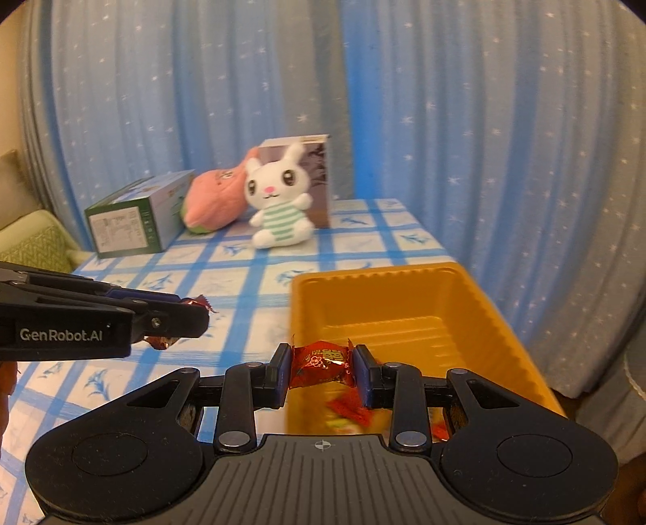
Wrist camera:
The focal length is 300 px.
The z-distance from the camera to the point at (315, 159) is fifty-five centimetres.
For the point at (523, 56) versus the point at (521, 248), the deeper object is the point at (521, 248).
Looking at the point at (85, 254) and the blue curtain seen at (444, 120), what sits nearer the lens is the blue curtain seen at (444, 120).
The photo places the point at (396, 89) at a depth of sixty-three centimetres.
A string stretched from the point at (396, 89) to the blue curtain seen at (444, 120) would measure fourteen centimetres.
